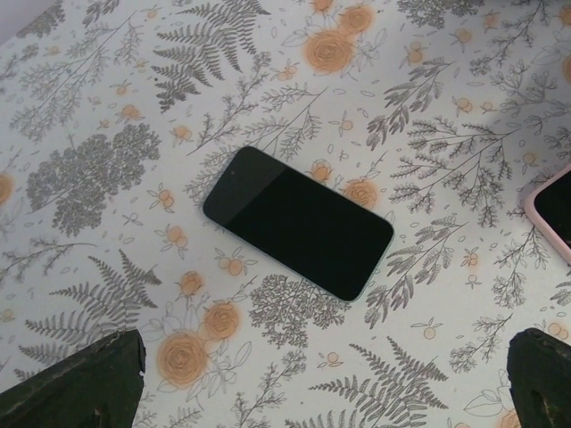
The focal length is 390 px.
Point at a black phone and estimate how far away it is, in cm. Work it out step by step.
Position in the image: (325, 236)
Edges: (221, 174), (375, 267)
Size in the image = sqrt((375 - 221)^2 + (267 - 174)^2) = 180 px
True size ≈ 14.6 cm
Depth = focal length * true size / size in the image = 390 * 14.6 / 180 = 31.6 cm
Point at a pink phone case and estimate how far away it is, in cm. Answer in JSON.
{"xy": [532, 214], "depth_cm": 29.0}
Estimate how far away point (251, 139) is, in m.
0.34
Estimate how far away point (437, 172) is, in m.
0.31
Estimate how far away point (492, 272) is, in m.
0.29
